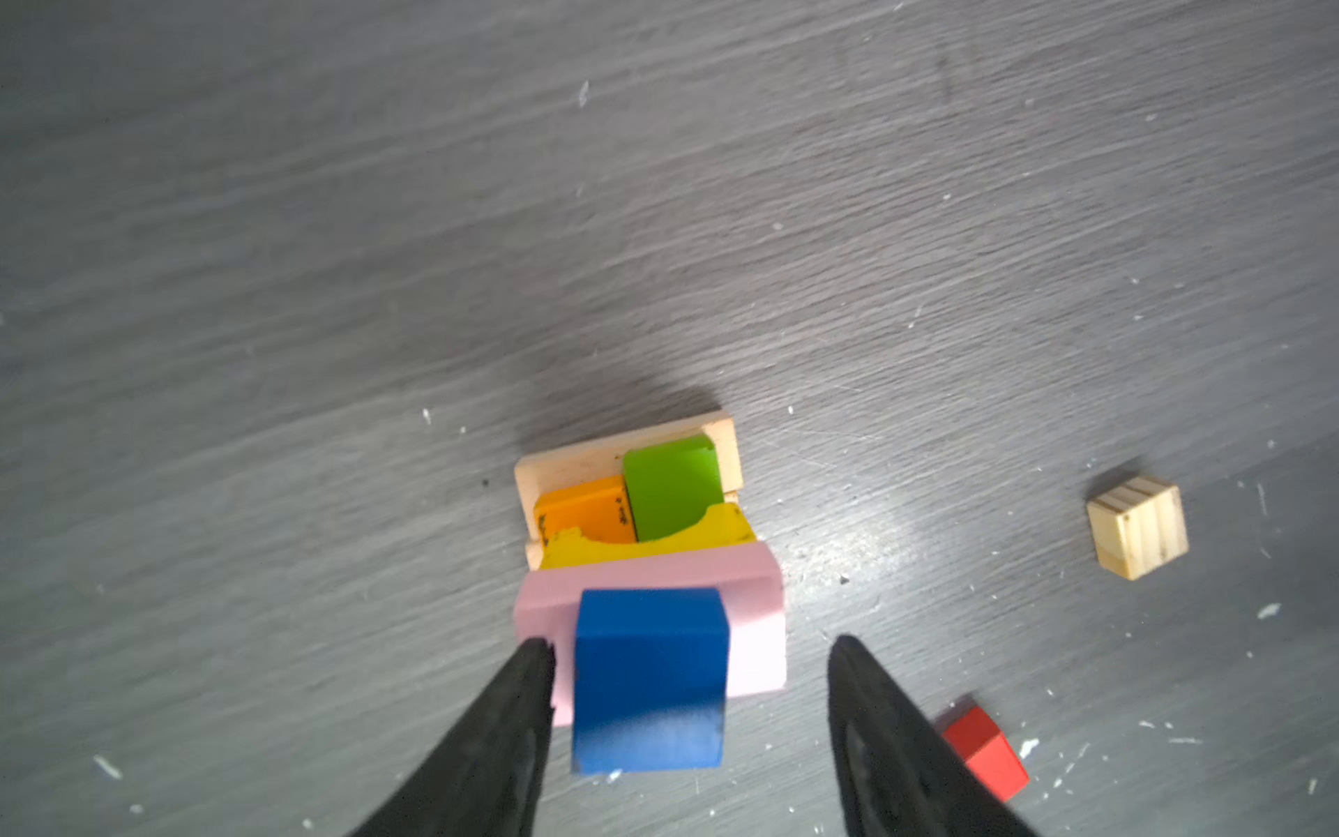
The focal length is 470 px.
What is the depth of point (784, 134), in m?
0.162
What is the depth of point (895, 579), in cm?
19.4
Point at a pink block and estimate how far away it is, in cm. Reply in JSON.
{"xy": [741, 570], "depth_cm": 10.8}
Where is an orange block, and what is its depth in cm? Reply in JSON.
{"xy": [588, 507], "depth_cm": 14.3}
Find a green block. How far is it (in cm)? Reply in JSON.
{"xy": [671, 475], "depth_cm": 14.5}
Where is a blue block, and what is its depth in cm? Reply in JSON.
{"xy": [653, 637], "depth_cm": 8.8}
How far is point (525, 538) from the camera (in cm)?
17.0
